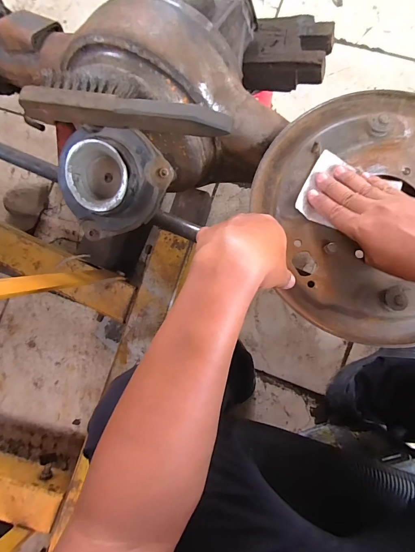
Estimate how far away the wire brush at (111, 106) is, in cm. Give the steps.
Edge pixels: (19, 98), (231, 118)
Actual span across the line of sight ~ 22.7 cm
Apparent span = sqrt((231 - 19)**2 + (118 - 98)**2) = 213 px
Focal length ~ 320 px
Depth = focal length * actual span / apparent span = 320 * 22.7 / 213 = 34.1 cm
